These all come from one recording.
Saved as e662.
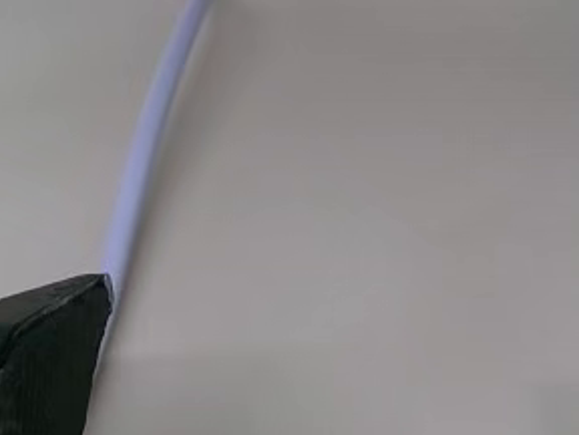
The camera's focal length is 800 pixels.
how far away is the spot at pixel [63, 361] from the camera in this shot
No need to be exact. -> Roughly 9 centimeters.
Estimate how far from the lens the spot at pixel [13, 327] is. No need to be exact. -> Roughly 7 centimeters.
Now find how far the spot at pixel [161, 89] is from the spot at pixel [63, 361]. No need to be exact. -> Roughly 11 centimeters.
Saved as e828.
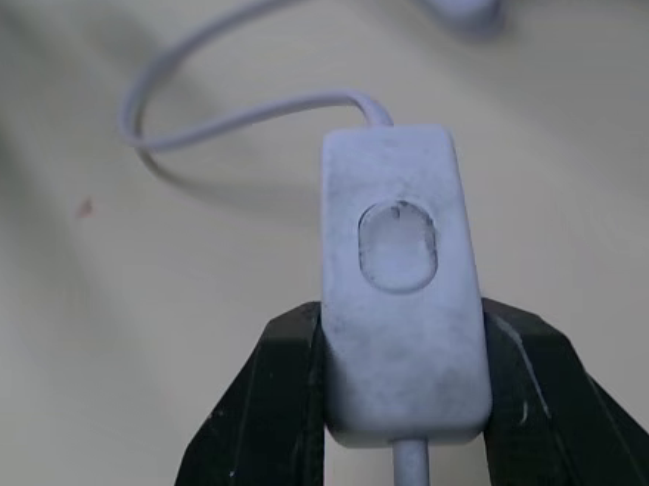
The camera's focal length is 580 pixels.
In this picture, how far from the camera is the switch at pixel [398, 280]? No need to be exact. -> Roughly 9 centimeters.
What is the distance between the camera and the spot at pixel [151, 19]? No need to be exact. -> Roughly 26 centimeters.
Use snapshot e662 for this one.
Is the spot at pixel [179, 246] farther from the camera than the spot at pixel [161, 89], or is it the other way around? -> The spot at pixel [161, 89].
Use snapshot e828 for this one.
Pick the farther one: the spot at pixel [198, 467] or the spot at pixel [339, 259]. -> The spot at pixel [339, 259].
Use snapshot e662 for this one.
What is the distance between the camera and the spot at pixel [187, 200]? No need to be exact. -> Roughly 16 centimeters.
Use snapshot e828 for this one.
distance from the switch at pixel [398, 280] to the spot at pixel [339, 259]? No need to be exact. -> Roughly 1 centimeter.
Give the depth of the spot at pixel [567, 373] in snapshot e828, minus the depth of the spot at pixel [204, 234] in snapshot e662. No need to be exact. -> -9 centimeters.
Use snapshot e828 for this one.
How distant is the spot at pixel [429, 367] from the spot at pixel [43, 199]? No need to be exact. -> Roughly 17 centimeters.
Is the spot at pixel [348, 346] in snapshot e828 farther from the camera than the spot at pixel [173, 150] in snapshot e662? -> No.
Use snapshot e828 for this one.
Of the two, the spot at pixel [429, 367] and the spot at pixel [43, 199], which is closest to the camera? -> The spot at pixel [429, 367].
